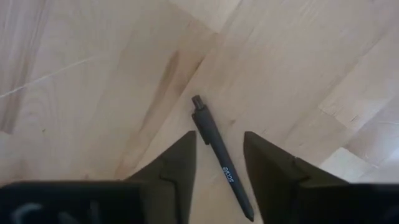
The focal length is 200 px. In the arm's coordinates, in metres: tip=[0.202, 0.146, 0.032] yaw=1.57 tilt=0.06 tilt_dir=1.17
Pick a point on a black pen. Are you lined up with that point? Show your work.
Black pen: pixel (219, 152)
Where the gripper would land: (210, 116)
Offset right in the image ≈ 0.008 m
Offset up in the image ≈ -0.032 m
Image right, in the arm's axes = (cos(yaw), sin(yaw)) = (cos(1.57), sin(1.57)) = (0.001, 1.000)
Image up, in the arm's axes = (-sin(yaw), cos(yaw)) = (-1.000, 0.001)
Move = offset right × image right + offset up × image up = 0.008 × (0.001, 1.000) + (-0.032) × (-1.000, 0.001) = (0.032, 0.008) m
Target = tip + move = (0.202, 0.146) + (0.032, 0.008) = (0.234, 0.154) m
Distance to move = √(0.032² + 0.008²) = 0.033 m
Lined up (within 0.02 m)? 0.033 ≥ 0.02, so no
